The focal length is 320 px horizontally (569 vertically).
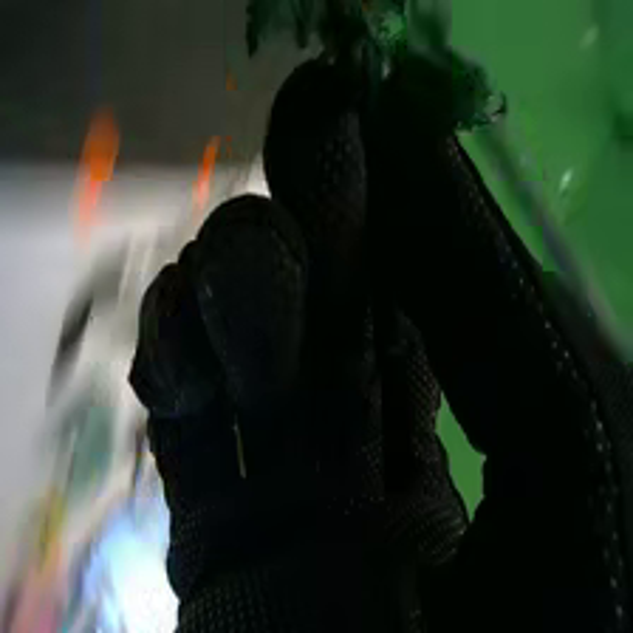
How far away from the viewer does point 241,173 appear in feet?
0.854

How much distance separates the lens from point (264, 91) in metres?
0.233

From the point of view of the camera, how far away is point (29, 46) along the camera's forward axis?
99 millimetres

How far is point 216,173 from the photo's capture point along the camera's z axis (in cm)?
22.8

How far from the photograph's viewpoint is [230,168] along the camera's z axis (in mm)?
241

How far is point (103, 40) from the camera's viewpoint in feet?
0.387

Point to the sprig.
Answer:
[476, 97]

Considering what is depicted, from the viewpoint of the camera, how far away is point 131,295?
206 millimetres
